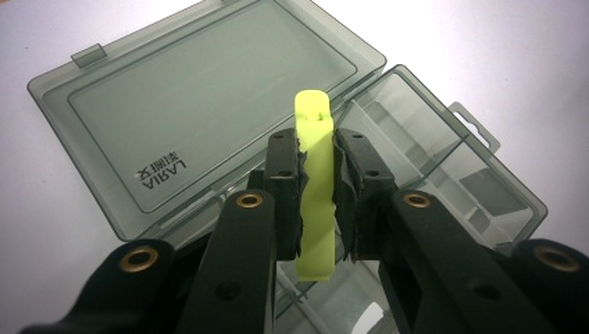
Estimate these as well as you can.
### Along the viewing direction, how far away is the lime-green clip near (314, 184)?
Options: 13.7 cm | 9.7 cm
9.7 cm

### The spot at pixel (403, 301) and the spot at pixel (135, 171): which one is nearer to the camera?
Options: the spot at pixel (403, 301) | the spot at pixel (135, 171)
the spot at pixel (403, 301)

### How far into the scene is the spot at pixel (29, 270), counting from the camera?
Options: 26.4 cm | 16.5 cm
16.5 cm

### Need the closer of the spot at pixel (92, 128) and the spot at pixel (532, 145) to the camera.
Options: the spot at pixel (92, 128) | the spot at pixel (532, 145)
the spot at pixel (92, 128)

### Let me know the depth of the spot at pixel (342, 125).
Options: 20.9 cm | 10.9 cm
20.9 cm

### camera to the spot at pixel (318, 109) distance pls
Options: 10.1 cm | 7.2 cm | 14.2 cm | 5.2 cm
10.1 cm

